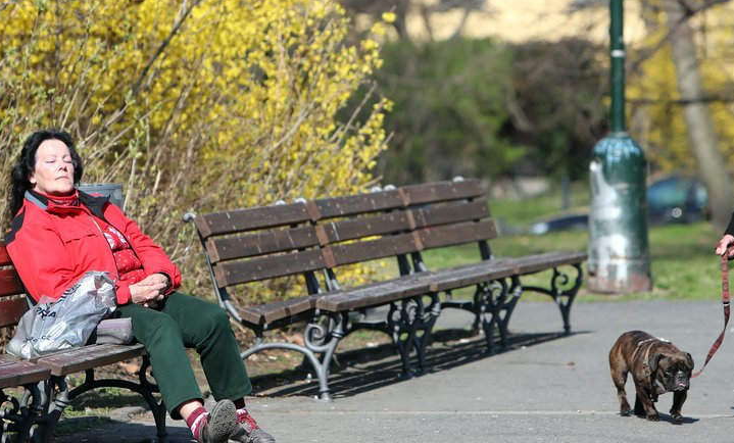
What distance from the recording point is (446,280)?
55.0ft

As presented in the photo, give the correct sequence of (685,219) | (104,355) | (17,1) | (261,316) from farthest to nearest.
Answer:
(685,219) > (17,1) > (261,316) > (104,355)

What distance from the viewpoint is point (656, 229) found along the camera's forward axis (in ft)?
172

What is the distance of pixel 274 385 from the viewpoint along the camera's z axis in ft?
52.7

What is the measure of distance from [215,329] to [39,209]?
92cm

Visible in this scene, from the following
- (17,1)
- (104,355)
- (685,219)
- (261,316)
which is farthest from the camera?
(685,219)

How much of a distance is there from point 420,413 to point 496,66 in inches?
2397

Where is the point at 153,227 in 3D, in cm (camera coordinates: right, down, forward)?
(-127, 3, 1718)

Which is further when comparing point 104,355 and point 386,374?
point 386,374

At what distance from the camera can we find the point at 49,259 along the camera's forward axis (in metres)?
12.2

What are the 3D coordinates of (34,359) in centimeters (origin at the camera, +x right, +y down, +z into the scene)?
(-133, 55, 1152)

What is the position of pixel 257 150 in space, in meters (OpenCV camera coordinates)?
(-0.72, -0.47, 18.98)

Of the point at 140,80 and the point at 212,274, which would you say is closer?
the point at 212,274

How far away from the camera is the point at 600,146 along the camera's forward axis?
2397 cm

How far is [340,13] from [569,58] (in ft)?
97.6

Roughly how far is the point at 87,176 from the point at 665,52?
4508 centimetres

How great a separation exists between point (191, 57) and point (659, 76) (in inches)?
1719

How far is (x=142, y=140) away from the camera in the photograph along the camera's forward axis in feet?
63.1

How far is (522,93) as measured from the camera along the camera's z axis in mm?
78415

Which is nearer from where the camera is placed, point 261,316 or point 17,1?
point 261,316

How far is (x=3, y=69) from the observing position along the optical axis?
16896 millimetres

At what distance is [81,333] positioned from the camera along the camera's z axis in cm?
1184

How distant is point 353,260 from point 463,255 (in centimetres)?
1522
